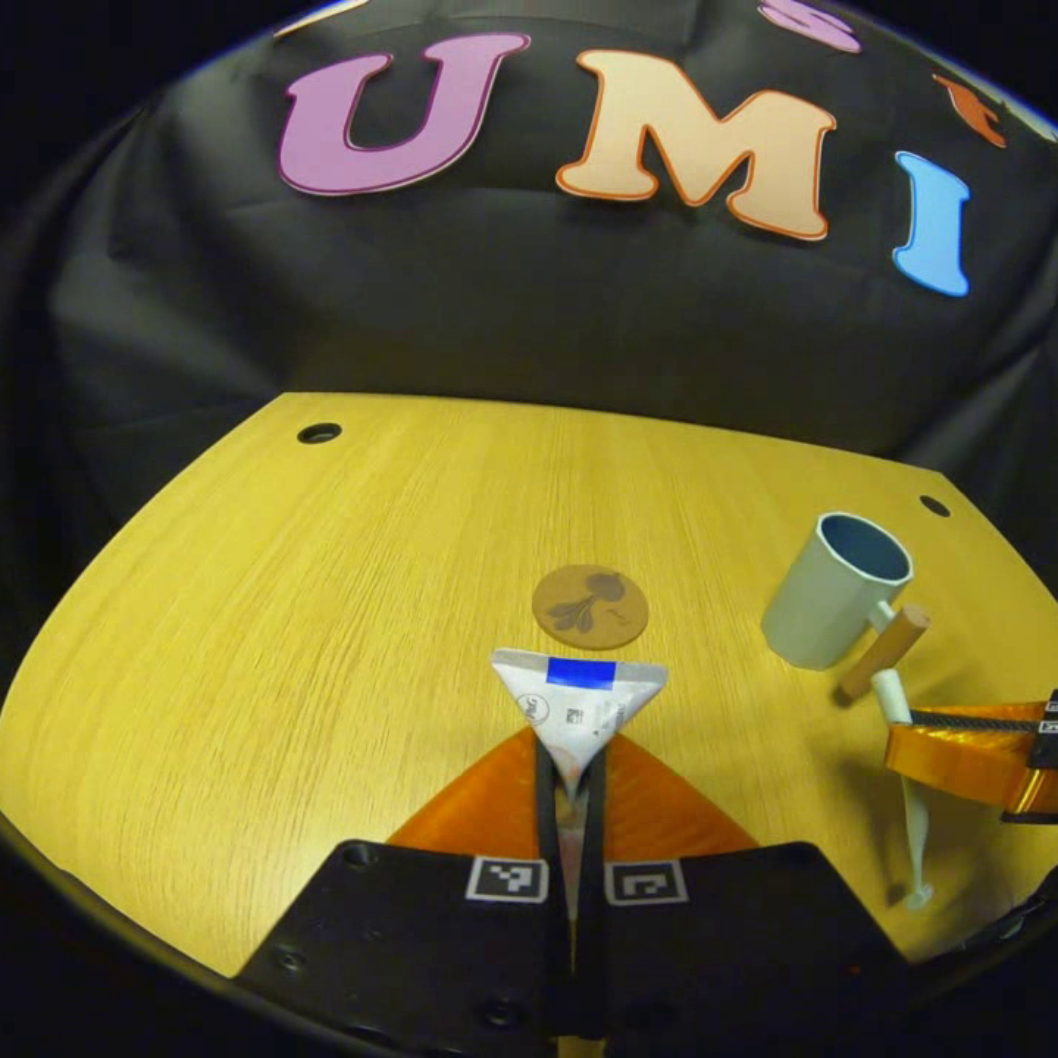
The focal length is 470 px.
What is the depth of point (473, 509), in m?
0.410
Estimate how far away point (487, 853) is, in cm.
7.3
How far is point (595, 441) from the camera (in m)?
0.556
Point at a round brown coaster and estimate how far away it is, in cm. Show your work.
Pixel: (591, 606)
Endpoints: (532, 607), (648, 607)
Apparent size = 648 - 532 = 116 px
Real size ≈ 8.4 cm
Depth = focal length · real size / apparent size = 470 · 8.4 / 116 = 34.0 cm
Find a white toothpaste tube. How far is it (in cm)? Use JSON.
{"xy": [579, 703], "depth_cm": 12.6}
